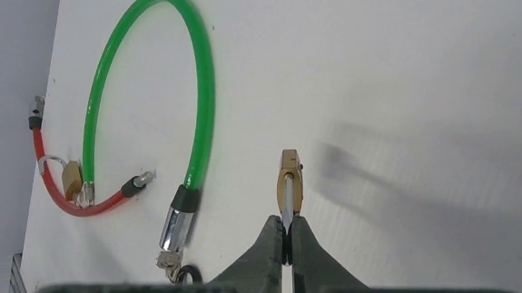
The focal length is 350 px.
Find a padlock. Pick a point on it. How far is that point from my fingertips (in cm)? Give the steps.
Where the fingertips would meet: at (288, 224), depth ~ 14.9 cm
Padlock: at (71, 172), depth ~ 51.1 cm
Ahead = object depth - fingertip depth = 51.1 - 14.9 = 36.2 cm
Right of the fingertips ~ -32.0 cm
Down from the fingertips ~ -3.1 cm
Distance = sqrt(ahead**2 + right**2 + down**2) = sqrt(36.2**2 + (-32.0)**2 + (-3.1)**2) = 48.4 cm
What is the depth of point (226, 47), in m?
0.297
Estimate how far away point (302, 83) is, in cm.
23.8
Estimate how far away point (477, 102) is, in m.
0.165
